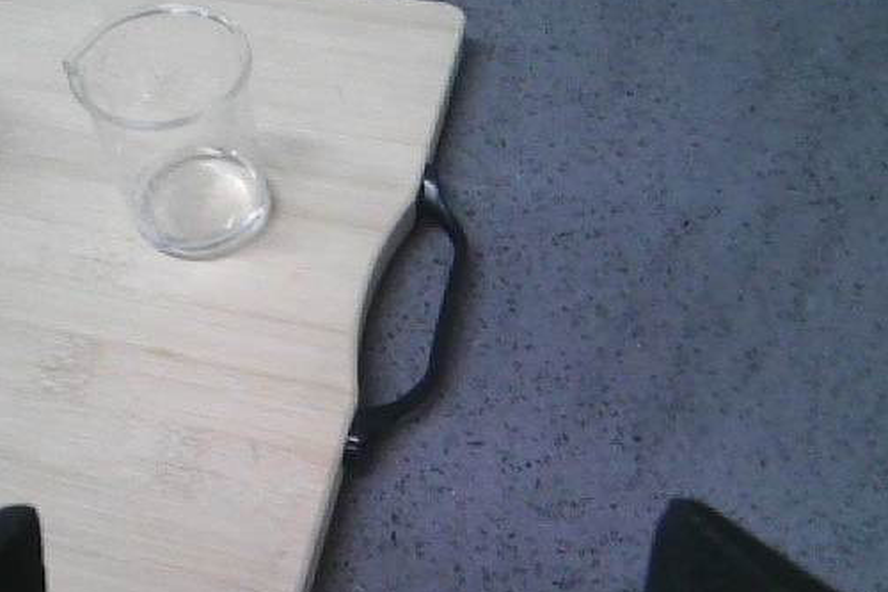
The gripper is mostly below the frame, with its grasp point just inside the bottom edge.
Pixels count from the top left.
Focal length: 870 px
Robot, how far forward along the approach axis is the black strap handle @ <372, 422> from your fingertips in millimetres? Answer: The black strap handle @ <372, 422> is 120 mm ahead.
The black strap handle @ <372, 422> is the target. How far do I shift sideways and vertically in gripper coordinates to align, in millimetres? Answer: In the end effector's frame, pointing the fingers straight at the black strap handle @ <372, 422> calls for a shift of 4 mm to the right and 39 mm down.
